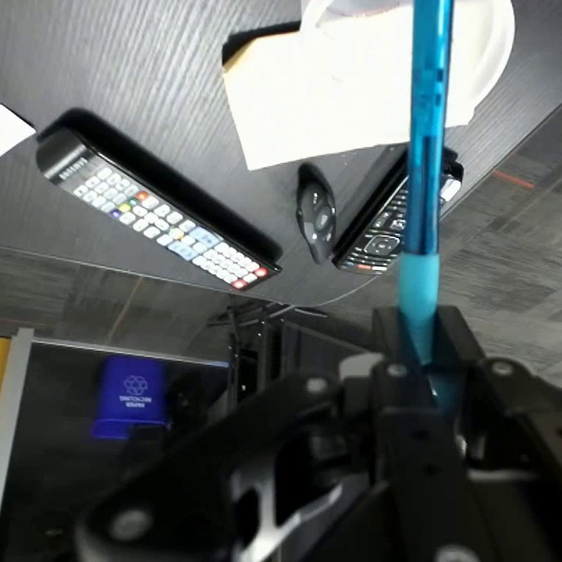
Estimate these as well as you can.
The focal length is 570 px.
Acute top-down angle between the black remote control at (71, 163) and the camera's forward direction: 36°
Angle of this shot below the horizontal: 34°
